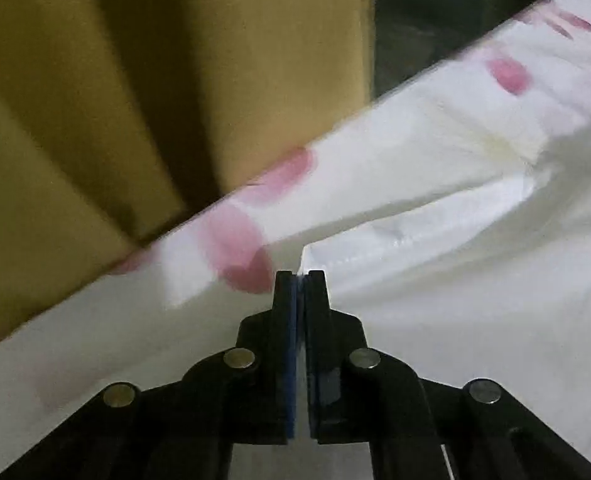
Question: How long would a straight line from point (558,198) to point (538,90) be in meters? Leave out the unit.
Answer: 0.092

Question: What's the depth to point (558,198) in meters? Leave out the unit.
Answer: 0.157

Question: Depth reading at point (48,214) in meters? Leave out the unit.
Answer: 0.102

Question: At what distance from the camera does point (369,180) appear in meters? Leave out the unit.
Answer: 0.176

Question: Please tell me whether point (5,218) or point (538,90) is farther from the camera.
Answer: point (538,90)

